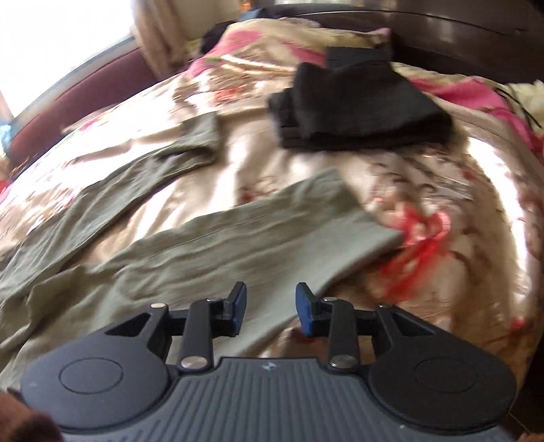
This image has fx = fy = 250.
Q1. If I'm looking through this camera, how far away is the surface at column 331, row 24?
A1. 0.714m

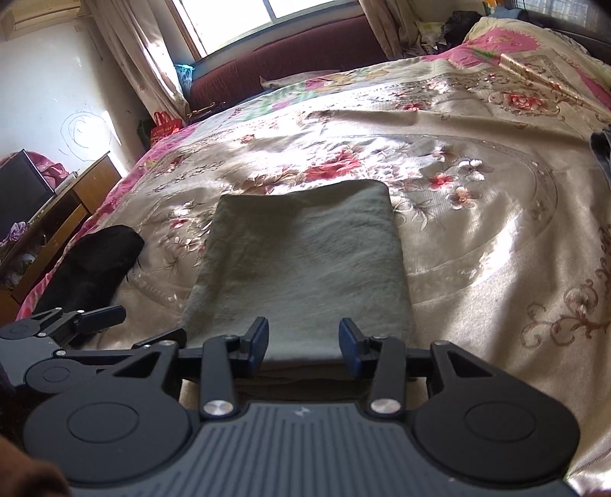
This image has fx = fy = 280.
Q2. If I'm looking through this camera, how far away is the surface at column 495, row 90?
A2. 0.452m

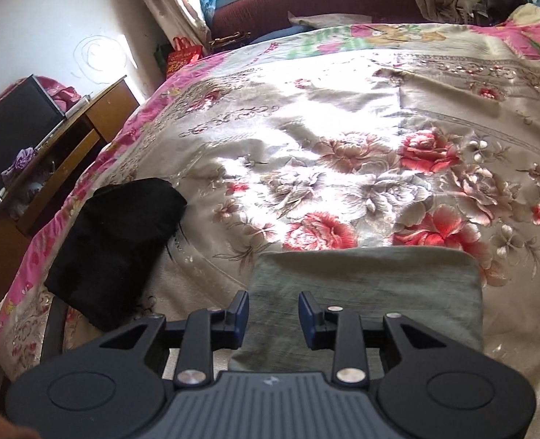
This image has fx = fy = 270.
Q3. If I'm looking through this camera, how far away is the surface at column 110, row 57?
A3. 1.606m

